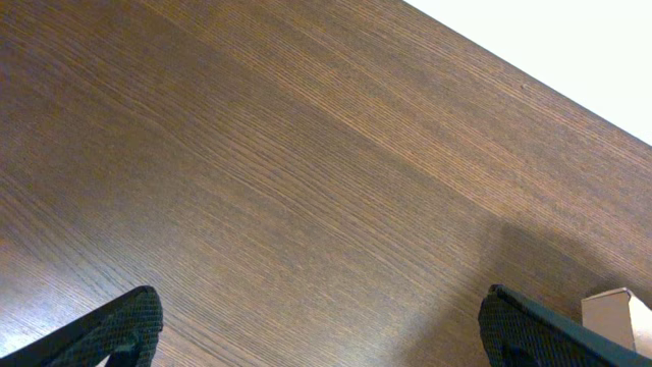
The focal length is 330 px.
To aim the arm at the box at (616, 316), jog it 27.6 cm to the right and 17.8 cm down.
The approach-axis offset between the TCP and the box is 15.5 cm.
